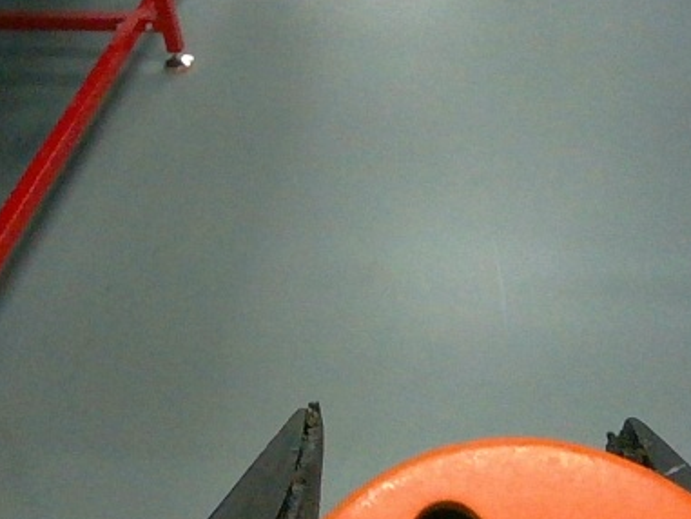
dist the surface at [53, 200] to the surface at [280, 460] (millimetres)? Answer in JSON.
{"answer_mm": 1710}
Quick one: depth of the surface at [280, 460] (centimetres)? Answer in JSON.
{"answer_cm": 8.1}
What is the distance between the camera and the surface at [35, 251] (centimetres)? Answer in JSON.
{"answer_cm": 154.9}
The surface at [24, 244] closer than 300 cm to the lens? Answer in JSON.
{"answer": true}
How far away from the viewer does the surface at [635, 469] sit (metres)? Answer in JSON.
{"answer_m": 0.068}
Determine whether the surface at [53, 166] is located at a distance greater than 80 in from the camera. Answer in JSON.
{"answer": false}
